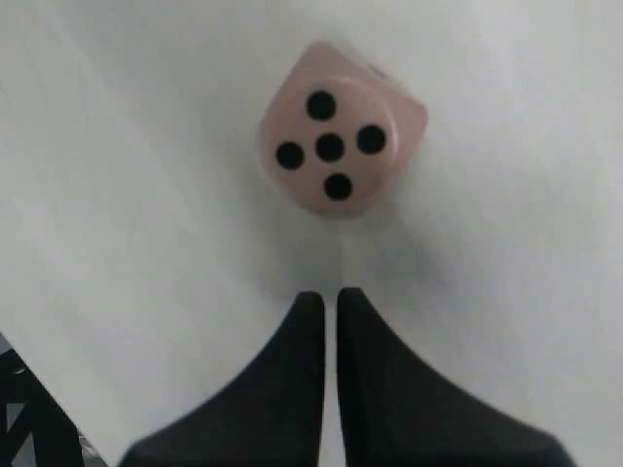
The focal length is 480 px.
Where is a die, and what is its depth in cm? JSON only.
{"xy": [341, 128], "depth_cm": 9.5}
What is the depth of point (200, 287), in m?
0.145
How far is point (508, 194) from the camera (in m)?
0.120
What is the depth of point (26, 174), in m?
0.140
